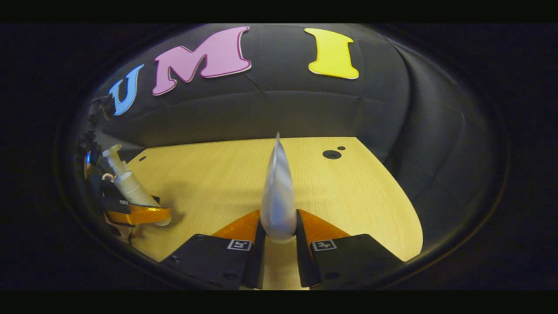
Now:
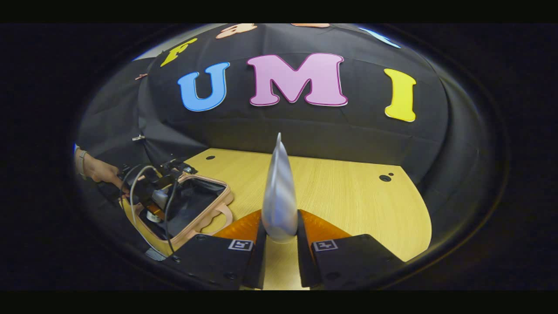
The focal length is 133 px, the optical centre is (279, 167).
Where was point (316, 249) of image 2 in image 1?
on the gripper
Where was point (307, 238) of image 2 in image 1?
on the gripper
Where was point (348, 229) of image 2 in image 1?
hidden
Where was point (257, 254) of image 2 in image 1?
on the gripper
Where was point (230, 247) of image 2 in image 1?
on the gripper
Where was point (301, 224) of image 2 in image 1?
on the gripper
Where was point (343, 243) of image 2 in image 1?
on the gripper
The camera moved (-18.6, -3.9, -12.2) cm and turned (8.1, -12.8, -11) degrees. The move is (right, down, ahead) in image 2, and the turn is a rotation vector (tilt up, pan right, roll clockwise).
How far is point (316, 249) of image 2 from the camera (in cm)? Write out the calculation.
In image 1: it moves with the camera, so can't triangulate
Depth ≈ 6.4 cm
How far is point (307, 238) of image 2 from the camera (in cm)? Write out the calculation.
In image 1: it moves with the camera, so can't triangulate
Depth ≈ 8.4 cm
